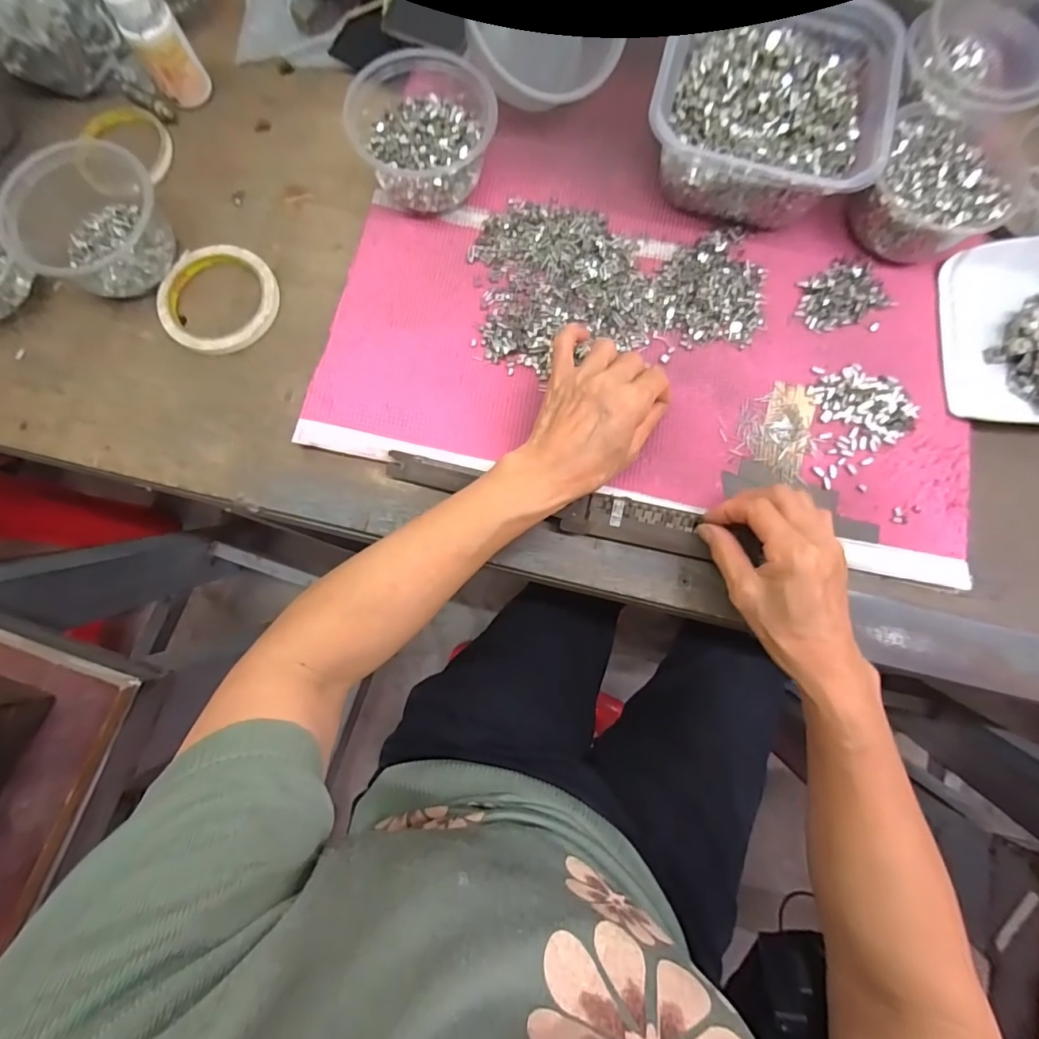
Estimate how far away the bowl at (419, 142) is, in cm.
41.1
